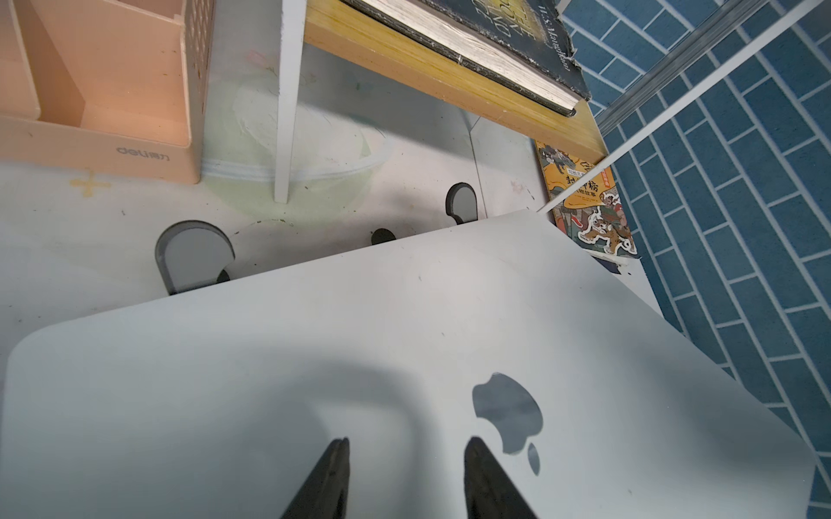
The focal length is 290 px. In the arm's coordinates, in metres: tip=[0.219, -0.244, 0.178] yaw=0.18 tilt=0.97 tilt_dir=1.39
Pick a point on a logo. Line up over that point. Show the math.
Logo: pixel (507, 413)
Spot straight below the gripper: (380, 436)
Error right in the image ≈ 0.060 m
Error up in the image ≈ 0.007 m
Image right, in the arm's axes = (cos(yaw), sin(yaw)) = (cos(0.18), sin(0.18)) = (0.984, 0.179)
Image up, in the arm's axes = (-sin(yaw), cos(yaw)) = (-0.179, 0.984)
Move = error right * image right + error up * image up = 0.060 * (0.984, 0.179) + 0.007 * (-0.179, 0.984) = (0.058, 0.018) m
New position = tip + move = (0.219, -0.244) + (0.058, 0.018) = (0.277, -0.226) m
Distance to move = sqrt(0.058^2 + 0.018^2) = 0.061 m
Lined up already (within 0.02 m)? 0.061 >= 0.02, so no
